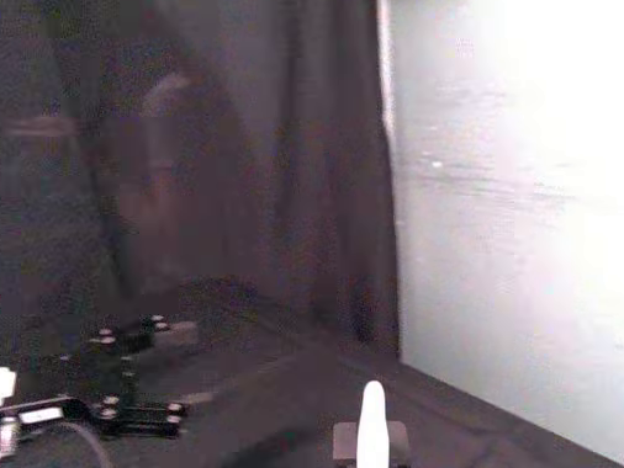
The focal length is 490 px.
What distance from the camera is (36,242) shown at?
0.691 meters

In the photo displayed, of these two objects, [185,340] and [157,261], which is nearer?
[185,340]

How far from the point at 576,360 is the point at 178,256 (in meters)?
0.635

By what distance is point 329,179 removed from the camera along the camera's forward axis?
858 mm

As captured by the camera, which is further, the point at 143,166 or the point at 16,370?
the point at 143,166

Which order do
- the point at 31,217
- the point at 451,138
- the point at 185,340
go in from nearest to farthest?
the point at 185,340, the point at 31,217, the point at 451,138

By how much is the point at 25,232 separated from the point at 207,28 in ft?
1.265

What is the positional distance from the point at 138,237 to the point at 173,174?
110mm

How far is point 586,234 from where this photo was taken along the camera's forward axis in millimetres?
638

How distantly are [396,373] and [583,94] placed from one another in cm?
41.8

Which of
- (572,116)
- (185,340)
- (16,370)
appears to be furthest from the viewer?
(572,116)

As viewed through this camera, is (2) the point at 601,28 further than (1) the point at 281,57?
No

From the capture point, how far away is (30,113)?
2.147ft

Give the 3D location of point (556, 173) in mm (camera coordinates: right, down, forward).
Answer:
(333, -83, 646)

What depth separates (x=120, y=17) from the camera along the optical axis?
675 millimetres

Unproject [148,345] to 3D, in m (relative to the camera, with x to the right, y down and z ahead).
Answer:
(-0.136, 0.094, 0.408)

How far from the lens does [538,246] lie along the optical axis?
697 mm

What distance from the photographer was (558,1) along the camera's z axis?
23.37 inches

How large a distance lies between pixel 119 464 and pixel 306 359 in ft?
0.735

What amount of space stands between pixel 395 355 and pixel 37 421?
74.1 centimetres

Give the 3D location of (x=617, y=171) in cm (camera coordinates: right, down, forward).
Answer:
(38.1, -7.8, 58.7)

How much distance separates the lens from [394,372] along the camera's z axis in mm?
529

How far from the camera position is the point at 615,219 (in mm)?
603
